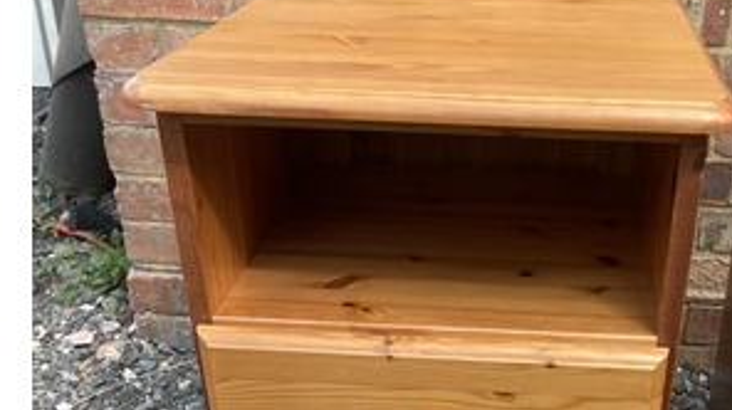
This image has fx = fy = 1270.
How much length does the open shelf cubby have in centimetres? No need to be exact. 45
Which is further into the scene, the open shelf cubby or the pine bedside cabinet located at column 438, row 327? open shelf cubby
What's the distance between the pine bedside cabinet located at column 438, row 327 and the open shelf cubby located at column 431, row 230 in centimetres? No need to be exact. 20
